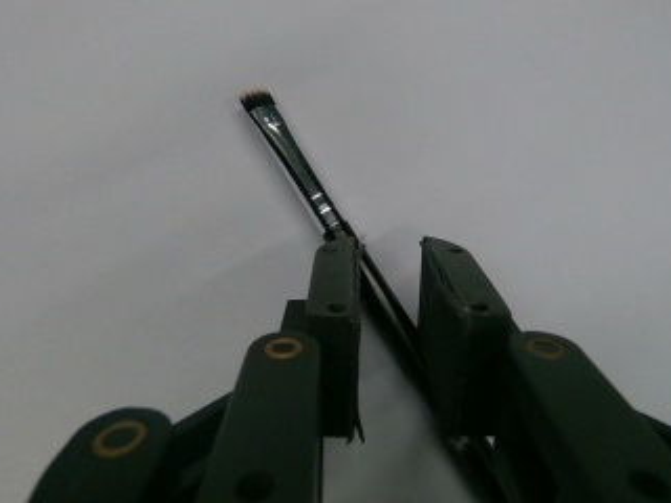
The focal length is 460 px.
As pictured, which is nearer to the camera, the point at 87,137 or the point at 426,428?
the point at 426,428

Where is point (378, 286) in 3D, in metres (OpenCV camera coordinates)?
(0.009, 0.008, 0.100)

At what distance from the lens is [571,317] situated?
0.112 meters

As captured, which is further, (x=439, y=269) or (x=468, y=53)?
(x=468, y=53)

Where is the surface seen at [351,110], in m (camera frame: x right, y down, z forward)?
(0.005, -0.041, 0.133)

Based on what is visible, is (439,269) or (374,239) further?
(374,239)

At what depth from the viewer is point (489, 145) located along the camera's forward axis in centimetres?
12.8

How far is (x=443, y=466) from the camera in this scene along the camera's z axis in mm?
102

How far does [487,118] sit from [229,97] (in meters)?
0.076

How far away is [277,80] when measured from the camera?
13.6cm

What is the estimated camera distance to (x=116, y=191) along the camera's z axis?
12.5cm

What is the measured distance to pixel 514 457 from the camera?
2.64 inches

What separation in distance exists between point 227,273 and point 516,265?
0.244ft

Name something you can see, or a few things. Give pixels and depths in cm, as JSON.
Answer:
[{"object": "thin black-handled makeup brush", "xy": [302, 175], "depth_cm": 12.3}]

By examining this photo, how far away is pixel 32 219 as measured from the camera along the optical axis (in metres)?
0.122

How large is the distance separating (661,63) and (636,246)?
0.063 m

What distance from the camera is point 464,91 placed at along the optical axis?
134 millimetres

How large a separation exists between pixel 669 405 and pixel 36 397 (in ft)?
0.489
